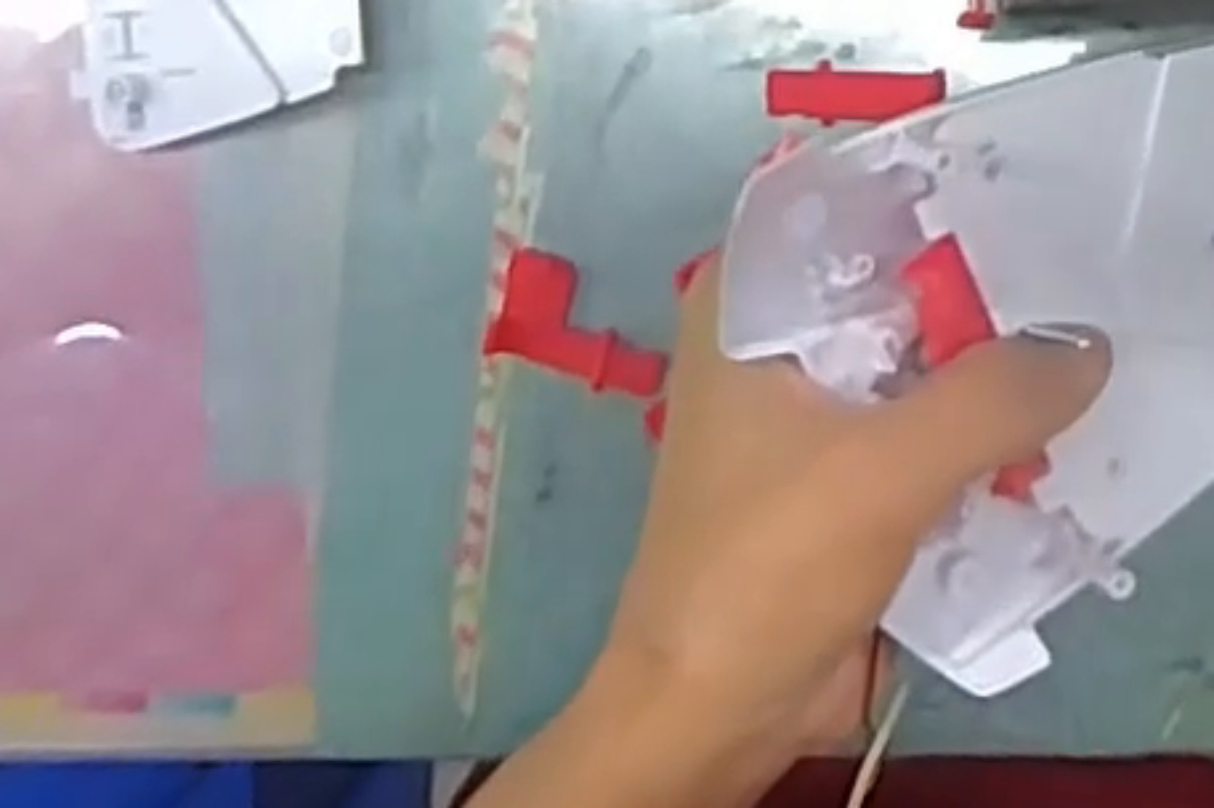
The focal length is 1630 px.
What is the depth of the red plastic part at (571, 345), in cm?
34.6
